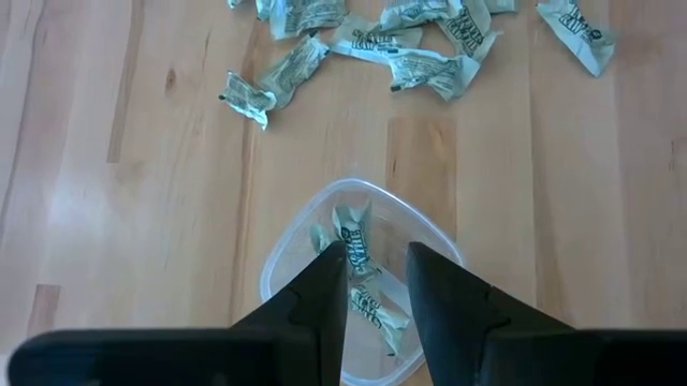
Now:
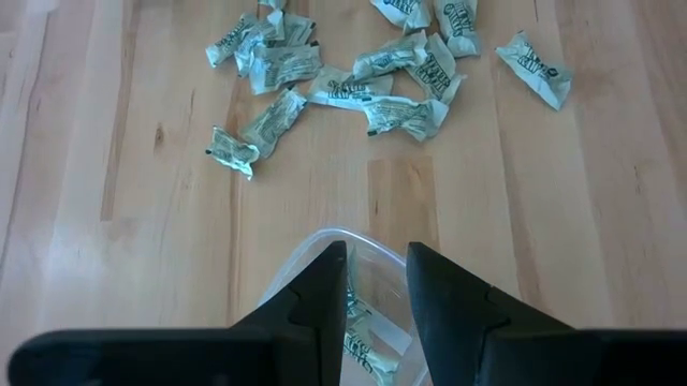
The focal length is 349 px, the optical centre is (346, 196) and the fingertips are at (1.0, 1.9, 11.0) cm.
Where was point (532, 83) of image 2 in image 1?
[572, 44]
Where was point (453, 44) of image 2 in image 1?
out of view
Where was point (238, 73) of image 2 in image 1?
[257, 16]
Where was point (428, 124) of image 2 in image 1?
[456, 83]
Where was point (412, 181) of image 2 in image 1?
[434, 142]
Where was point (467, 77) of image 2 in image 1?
[503, 34]
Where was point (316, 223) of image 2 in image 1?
[330, 177]
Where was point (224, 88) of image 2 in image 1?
[242, 31]
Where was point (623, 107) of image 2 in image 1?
[668, 77]
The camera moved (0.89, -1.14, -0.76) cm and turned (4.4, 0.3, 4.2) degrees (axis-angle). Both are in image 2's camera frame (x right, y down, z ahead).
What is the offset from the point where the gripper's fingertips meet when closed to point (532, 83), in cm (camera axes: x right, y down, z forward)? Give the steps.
Same point in image 1: (572, 44)
Lens distortion: small
With the camera's turn undone = (572, 44) rotated by (-4.4, -0.3, -4.2) degrees = (552, 60)
Parallax in y = 60 − 83 = -23 px
Pixels from centre = 60 − 196 = -136 px
Depth = (focal length × move down − pixels from centre × move ahead) ÷ parallax = (349 × (-1.14) − (-136) × (-0.76)) ÷ (-23) = (-397.86 − 103.36) ÷ (-23) = -501.22 ÷ (-23) = 21.8 cm
Right of the camera = (x − centre x) × depth ÷ focal length = (532 − 346) × 21.8 ÷ 349 = 11.6 cm
Down from the camera = (y − centre y) × depth ÷ focal length = (83 − 196) × 21.8 ÷ 349 = -7.1 cm
Offset = (right, down, depth) − fingertips = (11.6, -7.1, 21.8) − (1.0, 1.9, 11.0) = (10.6, -9.0, 10.8) cm
Between the fingers? no
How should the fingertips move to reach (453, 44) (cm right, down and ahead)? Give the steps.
Same point in image 1: out of view, so can't triangulate
Depth ≈ 23.7 cm
Right of the camera = (x − centre x) × depth ÷ focal length = (453 − 346) × 23.7 ÷ 349 = 7.3 cm
Down from the camera = (y − centre y) × depth ÷ focal length = (44 − 196) × 23.7 ÷ 349 = -10.3 cm
Offset = (right, down, depth) − fingertips = (7.3, -10.3, 23.7) − (1.0, 1.9, 11.0) = (6.3, -12.2, 12.7) cm
Between the fingers? no
